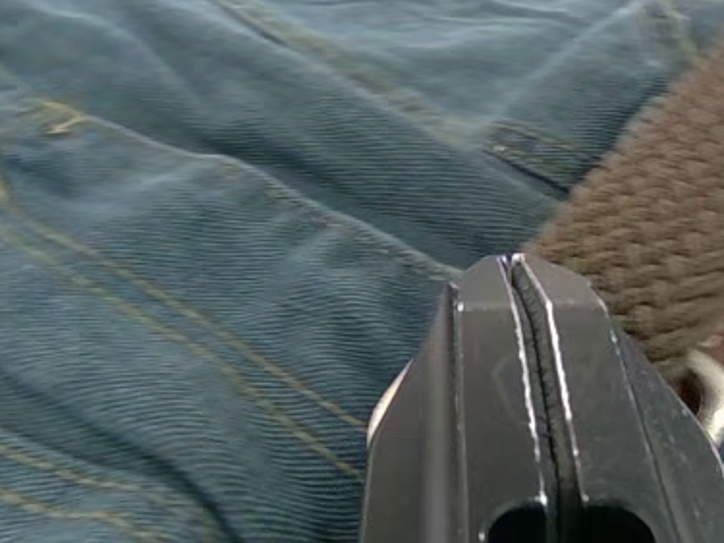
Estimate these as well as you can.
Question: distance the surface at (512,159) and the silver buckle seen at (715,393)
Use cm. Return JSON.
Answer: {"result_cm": 8.6}

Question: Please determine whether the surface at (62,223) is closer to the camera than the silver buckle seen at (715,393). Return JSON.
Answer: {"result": false}

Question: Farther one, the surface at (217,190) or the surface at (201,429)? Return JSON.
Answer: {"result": "surface at (217,190)"}

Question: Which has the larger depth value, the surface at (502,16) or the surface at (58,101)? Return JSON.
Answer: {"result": "surface at (502,16)"}

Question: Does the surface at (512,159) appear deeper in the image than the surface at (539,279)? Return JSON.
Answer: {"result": true}

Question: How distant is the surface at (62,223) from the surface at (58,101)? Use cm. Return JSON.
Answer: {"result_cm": 5.2}

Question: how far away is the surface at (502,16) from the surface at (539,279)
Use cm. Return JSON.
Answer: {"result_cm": 20.0}

